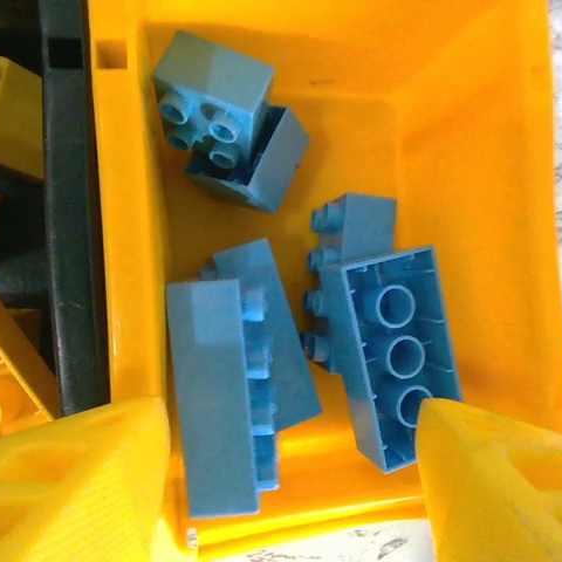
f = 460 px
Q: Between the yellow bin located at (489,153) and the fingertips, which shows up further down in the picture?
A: the fingertips
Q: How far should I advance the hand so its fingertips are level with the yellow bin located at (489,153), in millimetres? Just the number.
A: 72
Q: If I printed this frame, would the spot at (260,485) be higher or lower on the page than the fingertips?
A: lower
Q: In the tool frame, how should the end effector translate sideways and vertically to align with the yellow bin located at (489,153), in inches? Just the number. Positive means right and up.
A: (2.3, 1.5)
